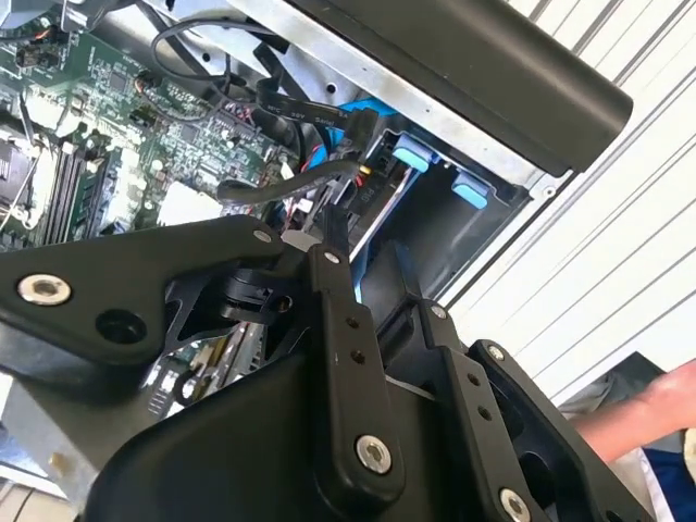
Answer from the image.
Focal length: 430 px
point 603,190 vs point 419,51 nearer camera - point 419,51
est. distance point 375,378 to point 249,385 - 23 mm
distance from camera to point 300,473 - 67 mm
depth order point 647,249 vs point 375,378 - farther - point 647,249
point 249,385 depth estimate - 78 mm
